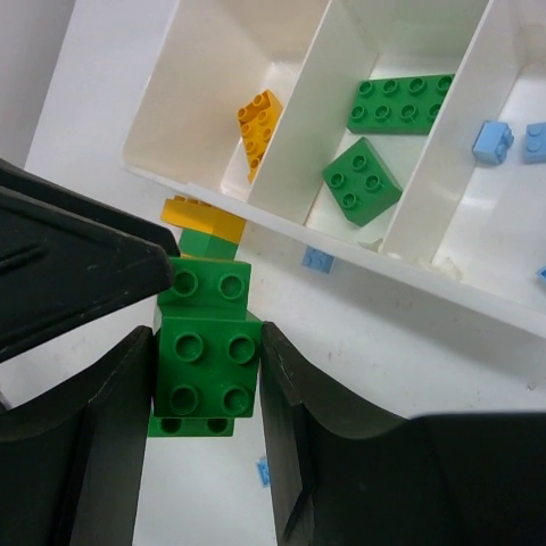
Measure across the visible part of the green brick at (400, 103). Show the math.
Real size ≈ 3.4 cm
Edges: (400, 77), (400, 133)
Size in the image = 133 − 77 = 56 px
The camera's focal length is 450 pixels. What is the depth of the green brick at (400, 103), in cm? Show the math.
Depth = focal length × real size ÷ size in the image = 450 × 3.4 ÷ 56 = 27.3 cm
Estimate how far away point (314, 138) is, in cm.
27.2
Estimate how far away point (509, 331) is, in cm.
21.7
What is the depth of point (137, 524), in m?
0.36
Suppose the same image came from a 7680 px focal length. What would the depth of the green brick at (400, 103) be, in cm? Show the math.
Depth = focal length × real size ÷ size in the image = 7680 × 3.4 ÷ 56 = 466.3 cm
